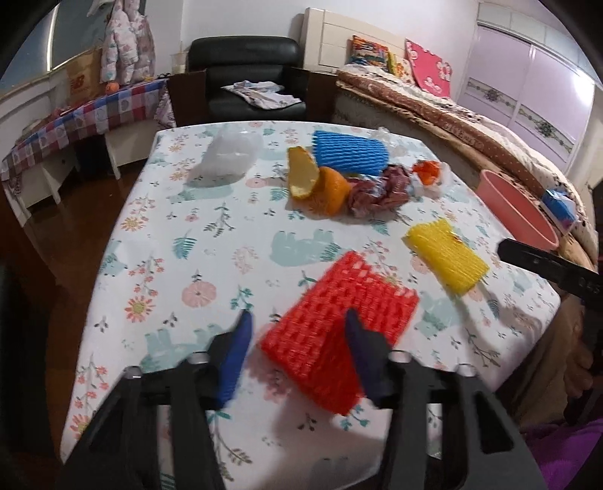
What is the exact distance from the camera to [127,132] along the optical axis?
2.825 feet

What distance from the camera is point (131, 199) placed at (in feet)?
0.600

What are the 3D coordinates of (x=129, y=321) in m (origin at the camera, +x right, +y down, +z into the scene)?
(-0.110, 0.042, 0.116)

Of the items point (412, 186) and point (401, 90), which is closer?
point (412, 186)

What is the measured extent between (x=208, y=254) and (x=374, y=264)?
0.421 feet

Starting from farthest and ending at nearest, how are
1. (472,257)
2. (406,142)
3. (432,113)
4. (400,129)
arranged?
(400,129)
(432,113)
(406,142)
(472,257)

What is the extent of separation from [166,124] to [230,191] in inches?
42.54

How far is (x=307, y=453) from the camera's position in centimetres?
8.5

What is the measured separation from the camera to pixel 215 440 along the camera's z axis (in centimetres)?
8.2

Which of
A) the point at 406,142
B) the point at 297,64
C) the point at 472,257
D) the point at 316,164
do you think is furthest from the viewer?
the point at 297,64

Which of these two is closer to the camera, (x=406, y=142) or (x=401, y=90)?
(x=406, y=142)

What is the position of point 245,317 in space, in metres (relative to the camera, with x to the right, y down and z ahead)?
(-0.027, 0.031, 0.111)

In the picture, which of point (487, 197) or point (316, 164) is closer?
point (316, 164)

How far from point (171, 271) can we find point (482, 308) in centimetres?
25.9

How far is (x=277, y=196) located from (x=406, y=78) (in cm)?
219.1

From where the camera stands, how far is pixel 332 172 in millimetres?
206

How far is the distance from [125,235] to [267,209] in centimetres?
13.1

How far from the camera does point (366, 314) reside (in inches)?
5.04

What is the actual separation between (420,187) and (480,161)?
0.618 metres

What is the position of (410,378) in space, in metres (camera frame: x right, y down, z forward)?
(0.036, 0.040, 0.063)

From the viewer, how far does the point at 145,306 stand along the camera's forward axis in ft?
0.415

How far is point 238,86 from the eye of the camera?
41.34 inches

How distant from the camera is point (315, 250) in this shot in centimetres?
18.1
